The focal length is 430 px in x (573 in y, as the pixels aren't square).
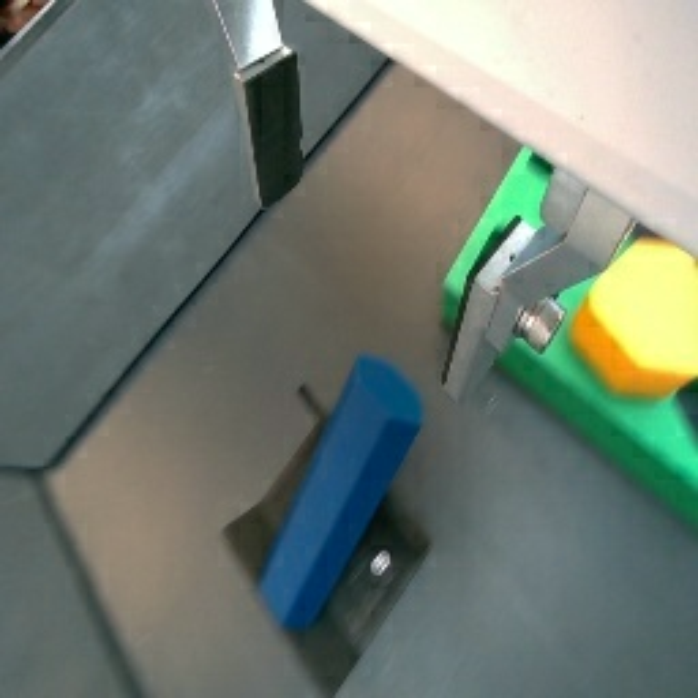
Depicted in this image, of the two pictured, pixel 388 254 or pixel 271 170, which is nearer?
pixel 271 170

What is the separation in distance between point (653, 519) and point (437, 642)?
0.564ft

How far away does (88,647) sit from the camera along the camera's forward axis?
340 mm

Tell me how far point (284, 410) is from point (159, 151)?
0.22 meters

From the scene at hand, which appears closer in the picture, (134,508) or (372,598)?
(372,598)

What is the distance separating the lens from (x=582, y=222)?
0.298 ft

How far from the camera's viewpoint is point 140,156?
39.4cm

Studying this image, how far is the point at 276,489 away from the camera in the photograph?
1.173 ft

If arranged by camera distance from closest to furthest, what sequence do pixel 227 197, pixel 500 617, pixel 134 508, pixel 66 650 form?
pixel 500 617 < pixel 66 650 < pixel 134 508 < pixel 227 197

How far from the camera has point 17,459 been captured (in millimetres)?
394

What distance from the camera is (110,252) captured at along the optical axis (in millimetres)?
396

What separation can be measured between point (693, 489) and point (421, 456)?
180mm

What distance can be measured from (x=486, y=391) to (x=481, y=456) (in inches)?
1.65

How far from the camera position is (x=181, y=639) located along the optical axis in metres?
0.34

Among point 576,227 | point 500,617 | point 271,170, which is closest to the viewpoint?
point 576,227

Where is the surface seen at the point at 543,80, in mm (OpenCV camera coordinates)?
(33, -33, 68)

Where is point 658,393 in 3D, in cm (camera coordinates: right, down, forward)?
(20.0, 2.1, 26.6)

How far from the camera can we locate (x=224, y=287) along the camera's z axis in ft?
1.40

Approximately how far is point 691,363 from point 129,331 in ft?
1.44

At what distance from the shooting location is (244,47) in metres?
0.14

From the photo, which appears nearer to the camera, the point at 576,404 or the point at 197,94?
the point at 576,404

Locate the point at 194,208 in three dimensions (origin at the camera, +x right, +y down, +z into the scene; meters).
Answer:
(-0.143, -0.103, 0.416)

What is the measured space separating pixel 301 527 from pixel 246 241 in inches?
9.71
